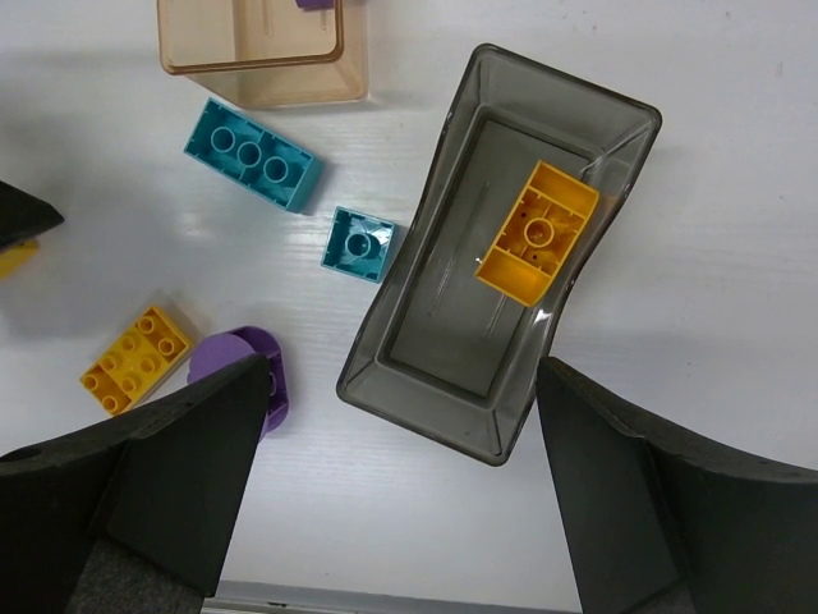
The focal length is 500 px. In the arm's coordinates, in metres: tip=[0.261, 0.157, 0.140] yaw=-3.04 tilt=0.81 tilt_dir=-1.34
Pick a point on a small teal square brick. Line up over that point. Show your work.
Small teal square brick: at (359, 243)
Where the gripper would land: (441, 323)
Gap right in the picture ~ -0.041 m
Gap up in the picture ~ 0.042 m
Picture right, in the arm's axes = (cos(yaw), sin(yaw)) = (cos(-3.04), sin(-3.04)) = (-0.995, -0.101)
Picture up, in the arm's axes = (-sin(yaw), cos(yaw)) = (0.101, -0.995)
Move = gap right * picture right + gap up * picture up = -0.041 * (-0.995, -0.101) + 0.042 * (0.101, -0.995) = (0.045, -0.038) m
Target = tip + move = (0.261, 0.157) + (0.045, -0.038) = (0.306, 0.119) m
Length of the move = sqrt(0.045**2 + (-0.038)**2) = 0.059 m
Already lined up (within 0.02 m)? 0.059 >= 0.02, so no
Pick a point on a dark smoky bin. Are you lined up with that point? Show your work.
Dark smoky bin: at (422, 275)
Where the gripper would land: (441, 323)
Gap right in the picture ~ -0.010 m
Gap up in the picture ~ 0.025 m
Picture right, in the arm's axes = (cos(yaw), sin(yaw)) = (cos(-3.04), sin(-3.04)) = (-0.995, -0.101)
Picture up, in the arm's axes = (-sin(yaw), cos(yaw)) = (0.101, -0.995)
Move = gap right * picture right + gap up * picture up = -0.010 * (-0.995, -0.101) + 0.025 * (0.101, -0.995) = (0.012, -0.024) m
Target = tip + move = (0.261, 0.157) + (0.012, -0.024) = (0.273, 0.133) m
Length of the move = sqrt(0.012**2 + (-0.024)**2) = 0.027 m
Lined up (within 0.02 m)? 0.027 >= 0.02, so no
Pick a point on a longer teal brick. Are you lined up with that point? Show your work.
Longer teal brick: at (251, 154)
Where the gripper would land: (441, 323)
Gap right in the picture ~ -0.099 m
Gap up in the picture ~ 0.088 m
Picture right, in the arm's axes = (cos(yaw), sin(yaw)) = (cos(-3.04), sin(-3.04)) = (-0.995, -0.101)
Picture up, in the arm's axes = (-sin(yaw), cos(yaw)) = (0.101, -0.995)
Move = gap right * picture right + gap up * picture up = -0.099 * (-0.995, -0.101) + 0.088 * (0.101, -0.995) = (0.107, -0.078) m
Target = tip + move = (0.261, 0.157) + (0.107, -0.078) = (0.368, 0.079) m
Length of the move = sqrt(0.107**2 + (-0.078)**2) = 0.132 m
Lined up (within 0.02 m)? 0.132 >= 0.02, so no
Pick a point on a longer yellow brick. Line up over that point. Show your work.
Longer yellow brick: at (134, 358)
Where the gripper would land: (441, 323)
Gap right in the picture ~ -0.167 m
Gap up in the picture ~ -0.021 m
Picture right, in the arm's axes = (cos(yaw), sin(yaw)) = (cos(-3.04), sin(-3.04)) = (-0.995, -0.101)
Picture up, in the arm's axes = (-sin(yaw), cos(yaw)) = (0.101, -0.995)
Move = gap right * picture right + gap up * picture up = -0.167 * (-0.995, -0.101) + (-0.021) * (0.101, -0.995) = (0.164, 0.038) m
Target = tip + move = (0.261, 0.157) + (0.164, 0.038) = (0.425, 0.195) m
Length of the move = sqrt(0.164**2 + 0.038**2) = 0.168 m
Already lined up (within 0.02 m)? 0.168 >= 0.02, so no
